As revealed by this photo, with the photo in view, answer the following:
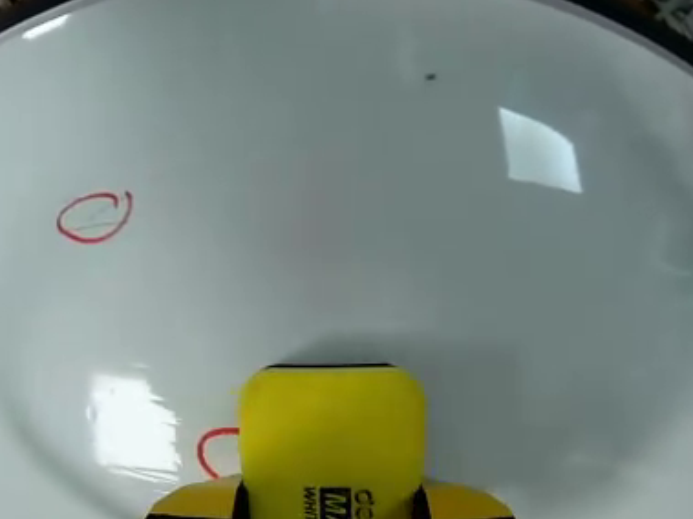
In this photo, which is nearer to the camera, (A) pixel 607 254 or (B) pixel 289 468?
(B) pixel 289 468

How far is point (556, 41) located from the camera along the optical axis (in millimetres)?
163

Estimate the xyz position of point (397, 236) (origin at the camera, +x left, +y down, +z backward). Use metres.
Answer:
(-0.018, -0.008, -0.132)

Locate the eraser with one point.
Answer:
(331, 437)

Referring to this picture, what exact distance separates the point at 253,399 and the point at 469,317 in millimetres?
78

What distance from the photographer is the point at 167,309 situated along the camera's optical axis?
123mm

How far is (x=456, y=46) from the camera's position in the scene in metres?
0.155

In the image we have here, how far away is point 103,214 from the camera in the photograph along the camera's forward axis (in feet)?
0.425

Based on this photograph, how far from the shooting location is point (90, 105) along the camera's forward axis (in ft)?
0.465

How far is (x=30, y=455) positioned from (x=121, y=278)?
0.298 feet

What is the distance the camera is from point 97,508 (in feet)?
0.337

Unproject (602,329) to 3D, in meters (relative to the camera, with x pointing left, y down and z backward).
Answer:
(-0.104, 0.024, -0.129)

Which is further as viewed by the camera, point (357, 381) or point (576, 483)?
point (576, 483)

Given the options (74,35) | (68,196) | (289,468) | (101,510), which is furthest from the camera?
(74,35)

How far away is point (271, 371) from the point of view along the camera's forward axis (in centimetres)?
8.8

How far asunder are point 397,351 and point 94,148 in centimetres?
14.9

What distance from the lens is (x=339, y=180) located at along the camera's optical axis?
5.36 inches

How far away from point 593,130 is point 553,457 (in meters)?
0.147
